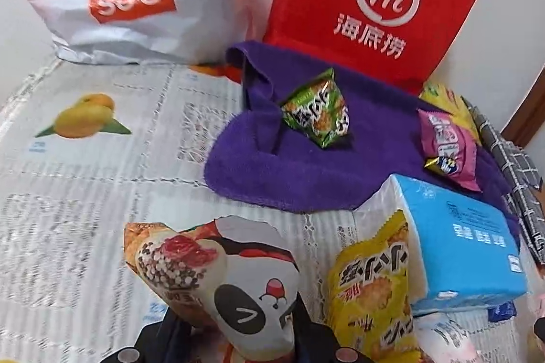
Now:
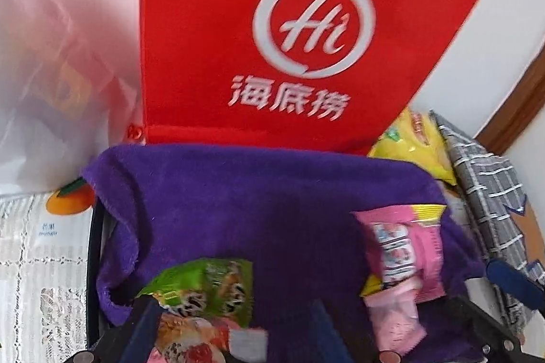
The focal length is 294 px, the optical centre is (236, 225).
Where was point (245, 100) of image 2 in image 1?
[343, 31]
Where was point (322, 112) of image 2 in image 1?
[389, 50]
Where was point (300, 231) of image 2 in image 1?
[375, 123]
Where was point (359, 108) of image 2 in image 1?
[411, 53]
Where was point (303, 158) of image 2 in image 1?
[375, 82]
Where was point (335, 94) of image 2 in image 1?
[397, 39]
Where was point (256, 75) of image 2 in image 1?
[352, 16]
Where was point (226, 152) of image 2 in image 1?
[327, 63]
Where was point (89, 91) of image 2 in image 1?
[244, 2]
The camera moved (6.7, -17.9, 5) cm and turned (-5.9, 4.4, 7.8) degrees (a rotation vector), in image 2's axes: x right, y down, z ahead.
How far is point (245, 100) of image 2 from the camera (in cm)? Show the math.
In image 1: (343, 31)
Lens distortion: too large to triangulate
Depth by eye ≈ 21.1 cm
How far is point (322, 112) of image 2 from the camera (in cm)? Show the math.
In image 1: (389, 50)
Lens distortion: too large to triangulate
Depth by eye ≈ 22.3 cm
